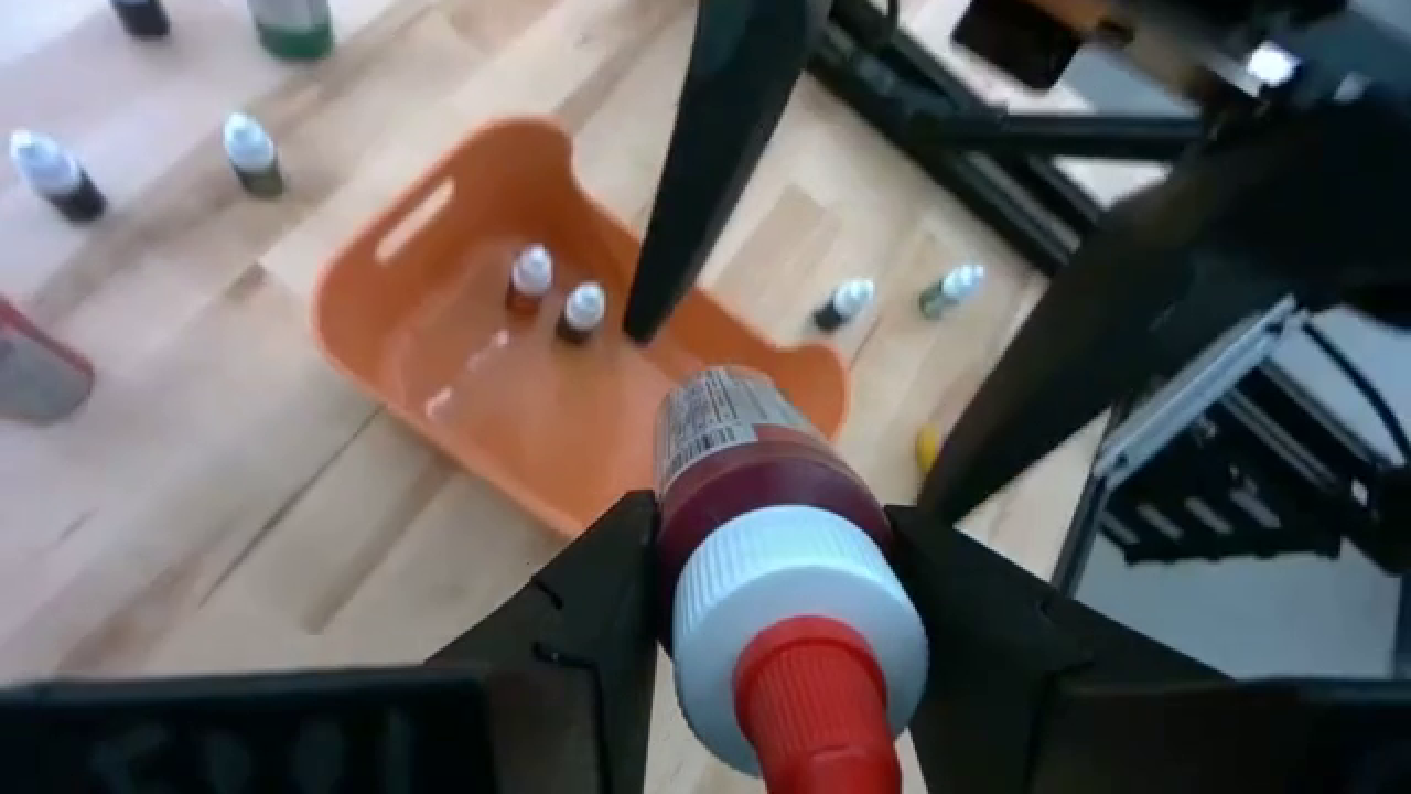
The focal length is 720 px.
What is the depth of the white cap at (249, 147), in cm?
30.1
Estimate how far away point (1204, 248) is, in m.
0.096
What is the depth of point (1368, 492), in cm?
54.2
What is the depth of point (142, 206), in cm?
31.7
